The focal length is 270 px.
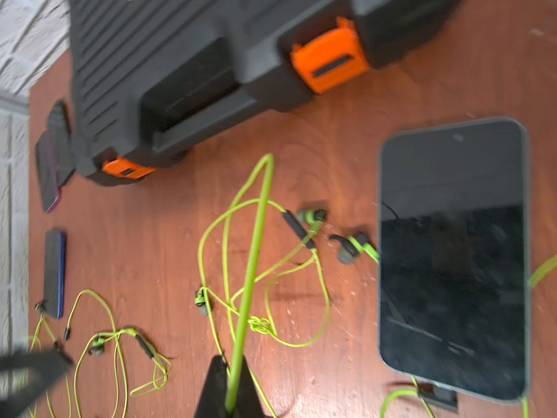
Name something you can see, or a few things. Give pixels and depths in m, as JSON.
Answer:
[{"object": "counter", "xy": [149, 250], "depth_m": 0.323}, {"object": "black case", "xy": [190, 59], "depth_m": 0.206}, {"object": "dark plug", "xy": [441, 391], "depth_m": 0.184}]

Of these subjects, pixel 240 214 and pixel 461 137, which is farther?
pixel 240 214

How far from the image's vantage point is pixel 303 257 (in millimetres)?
232

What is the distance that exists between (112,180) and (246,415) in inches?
12.01

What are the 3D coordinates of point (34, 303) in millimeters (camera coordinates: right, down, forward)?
(-502, 181, 485)

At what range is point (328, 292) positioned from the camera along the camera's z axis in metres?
0.222

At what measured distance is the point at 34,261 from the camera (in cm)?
49.6

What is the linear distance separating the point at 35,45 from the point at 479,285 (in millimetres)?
711

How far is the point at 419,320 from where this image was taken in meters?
0.190

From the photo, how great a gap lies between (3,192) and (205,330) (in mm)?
639

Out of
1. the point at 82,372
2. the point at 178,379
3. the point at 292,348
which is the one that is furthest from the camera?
the point at 82,372

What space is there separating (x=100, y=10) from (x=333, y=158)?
28.2 cm

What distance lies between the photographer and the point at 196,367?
276 mm

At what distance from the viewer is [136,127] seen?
237 mm

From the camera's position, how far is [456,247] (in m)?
0.186

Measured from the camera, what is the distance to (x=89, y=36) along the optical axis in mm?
274

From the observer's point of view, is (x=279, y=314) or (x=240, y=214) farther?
(x=240, y=214)

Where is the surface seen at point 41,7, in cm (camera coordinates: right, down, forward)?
(-38.3, -30.7, 39.1)
